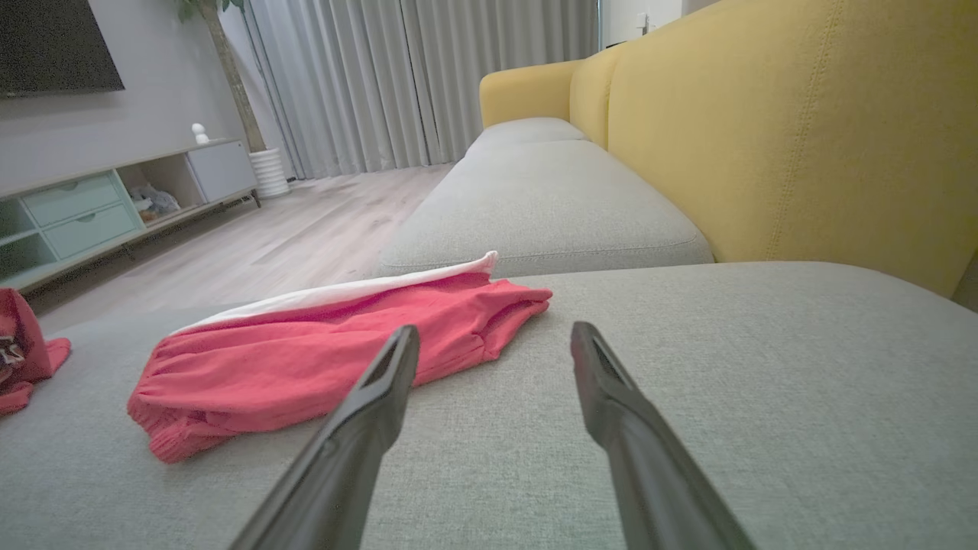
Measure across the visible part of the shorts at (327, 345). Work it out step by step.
Physical span: about 28.6 cm
Edge pixels: (127, 409), (520, 285)
Apparent span = sqrt((520 - 127)^2 + (409 - 285)^2) = 412 px
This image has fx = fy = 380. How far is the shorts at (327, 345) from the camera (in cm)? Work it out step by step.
Distance from the camera = focal length * physical span / apparent span = 380 * 28.6 / 412 = 26.4 cm
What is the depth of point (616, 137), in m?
1.290
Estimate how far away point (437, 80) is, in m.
3.238
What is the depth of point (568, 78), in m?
2.378
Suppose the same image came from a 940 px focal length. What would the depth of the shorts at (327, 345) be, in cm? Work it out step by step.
Distance from the camera = focal length * physical span / apparent span = 940 * 28.6 / 412 = 65.3 cm
